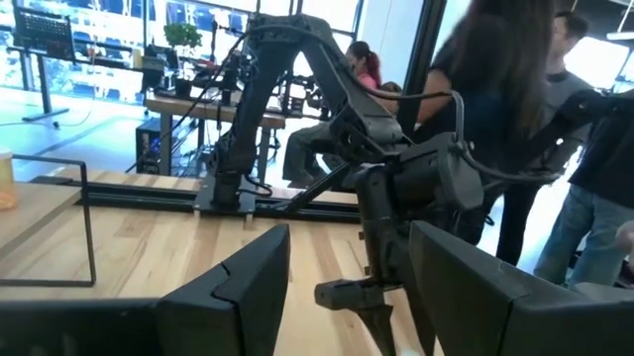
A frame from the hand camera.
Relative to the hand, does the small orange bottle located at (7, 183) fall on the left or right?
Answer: left
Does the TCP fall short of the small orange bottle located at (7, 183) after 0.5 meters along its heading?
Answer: no
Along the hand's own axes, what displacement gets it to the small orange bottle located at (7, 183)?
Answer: left by 0.323 meters, down by 0.055 meters, forward by 0.200 meters
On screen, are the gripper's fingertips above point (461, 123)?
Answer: no
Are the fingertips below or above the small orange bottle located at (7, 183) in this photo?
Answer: below
